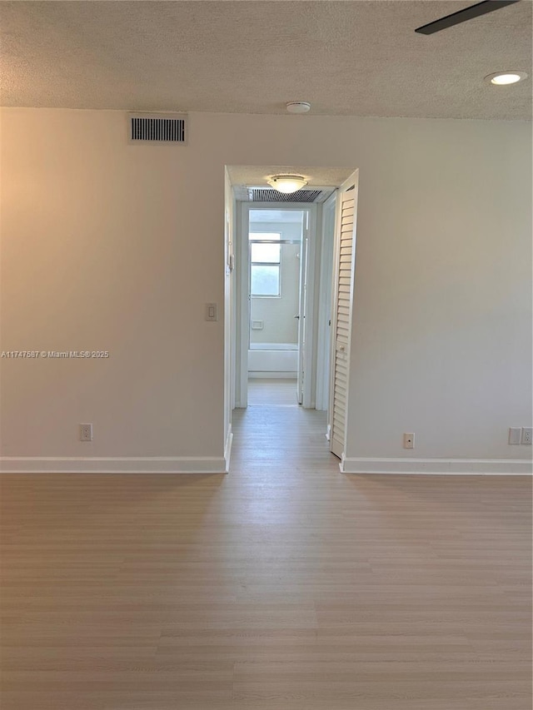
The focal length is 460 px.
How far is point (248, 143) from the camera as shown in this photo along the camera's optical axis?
3.12 metres

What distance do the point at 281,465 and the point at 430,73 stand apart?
2726mm

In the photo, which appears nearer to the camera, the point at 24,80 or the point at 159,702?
the point at 159,702

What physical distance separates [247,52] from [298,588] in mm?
2545

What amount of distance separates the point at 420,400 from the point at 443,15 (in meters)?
2.37

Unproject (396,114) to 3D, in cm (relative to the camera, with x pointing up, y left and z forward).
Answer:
(161, -87, 306)

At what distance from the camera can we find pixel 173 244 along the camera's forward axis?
3.21m

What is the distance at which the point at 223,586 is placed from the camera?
7.05 ft

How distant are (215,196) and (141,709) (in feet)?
9.23

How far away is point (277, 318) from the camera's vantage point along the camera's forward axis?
27.9 ft

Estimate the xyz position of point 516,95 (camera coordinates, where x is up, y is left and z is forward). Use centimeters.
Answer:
(153, -147, 269)

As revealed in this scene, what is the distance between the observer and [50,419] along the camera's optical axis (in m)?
3.37

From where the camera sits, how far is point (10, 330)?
3.27 meters

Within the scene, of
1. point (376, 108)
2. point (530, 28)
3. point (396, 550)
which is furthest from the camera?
point (376, 108)

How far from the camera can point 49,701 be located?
1563 millimetres

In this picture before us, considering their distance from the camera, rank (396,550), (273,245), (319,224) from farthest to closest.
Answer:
1. (273,245)
2. (319,224)
3. (396,550)

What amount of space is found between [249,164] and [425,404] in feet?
7.07

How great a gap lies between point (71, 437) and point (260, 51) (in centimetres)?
277

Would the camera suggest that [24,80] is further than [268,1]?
Yes

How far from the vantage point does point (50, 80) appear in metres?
2.58

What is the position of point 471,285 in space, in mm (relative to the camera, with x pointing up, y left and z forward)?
(508, -1491, 3330)

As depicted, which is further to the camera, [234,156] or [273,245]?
[273,245]

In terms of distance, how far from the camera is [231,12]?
1856 mm
